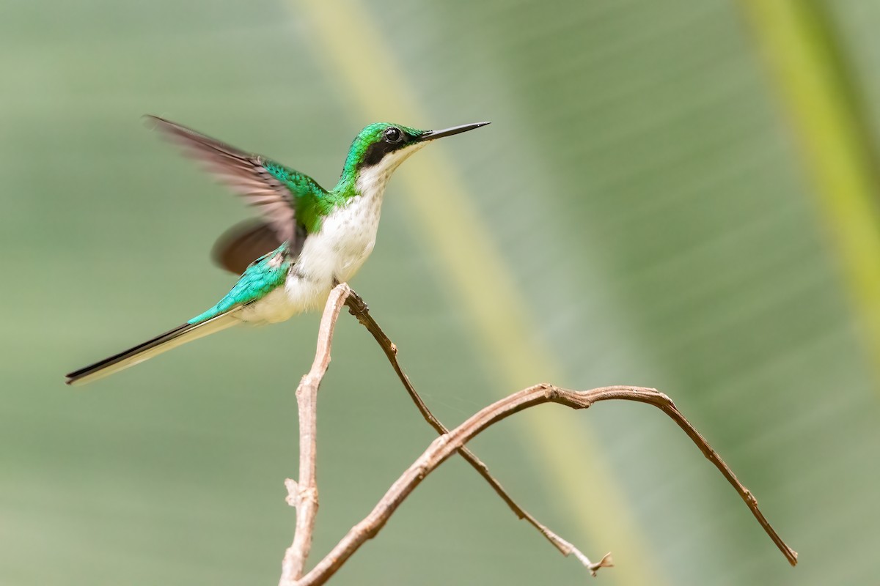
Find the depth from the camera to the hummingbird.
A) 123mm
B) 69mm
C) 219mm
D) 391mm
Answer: D
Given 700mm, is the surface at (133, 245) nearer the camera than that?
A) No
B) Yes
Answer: B
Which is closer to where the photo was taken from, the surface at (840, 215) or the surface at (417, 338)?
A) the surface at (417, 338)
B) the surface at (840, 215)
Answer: B
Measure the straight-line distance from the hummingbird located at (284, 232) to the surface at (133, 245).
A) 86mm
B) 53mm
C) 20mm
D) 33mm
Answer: B
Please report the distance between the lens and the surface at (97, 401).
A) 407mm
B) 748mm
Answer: A
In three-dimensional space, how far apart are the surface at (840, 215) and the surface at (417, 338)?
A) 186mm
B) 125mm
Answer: B
